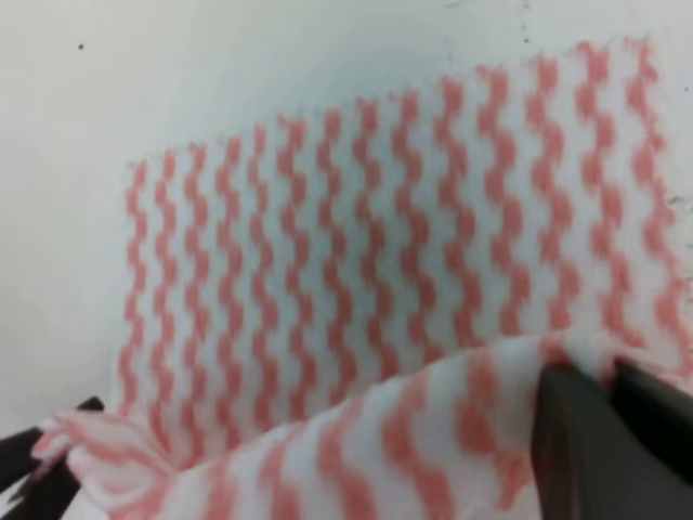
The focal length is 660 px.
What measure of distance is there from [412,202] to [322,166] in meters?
0.034

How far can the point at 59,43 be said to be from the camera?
0.945ft

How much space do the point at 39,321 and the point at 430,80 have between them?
176 millimetres

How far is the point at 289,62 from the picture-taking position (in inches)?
9.40

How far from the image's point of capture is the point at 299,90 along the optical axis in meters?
0.235

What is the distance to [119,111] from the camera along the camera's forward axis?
268mm

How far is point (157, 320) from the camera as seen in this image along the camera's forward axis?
9.11 inches

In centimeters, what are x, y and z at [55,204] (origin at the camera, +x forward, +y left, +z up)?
(27.3, 11.5, 3.1)

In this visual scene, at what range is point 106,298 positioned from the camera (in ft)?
0.832

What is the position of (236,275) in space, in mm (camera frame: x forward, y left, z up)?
(221, 33, 1)

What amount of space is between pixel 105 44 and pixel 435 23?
14.2cm

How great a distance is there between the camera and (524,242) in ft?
0.608

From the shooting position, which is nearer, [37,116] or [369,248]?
[369,248]

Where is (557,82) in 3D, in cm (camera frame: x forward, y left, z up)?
(19.1, -6.4, 5.7)

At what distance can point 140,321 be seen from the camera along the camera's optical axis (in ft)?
0.768

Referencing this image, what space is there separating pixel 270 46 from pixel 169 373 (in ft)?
0.405

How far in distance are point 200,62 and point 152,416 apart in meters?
0.134

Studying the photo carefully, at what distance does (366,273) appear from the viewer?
0.202 metres

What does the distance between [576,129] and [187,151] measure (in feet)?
0.433

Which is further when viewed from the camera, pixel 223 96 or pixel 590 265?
pixel 223 96

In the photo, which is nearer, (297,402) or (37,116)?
(297,402)
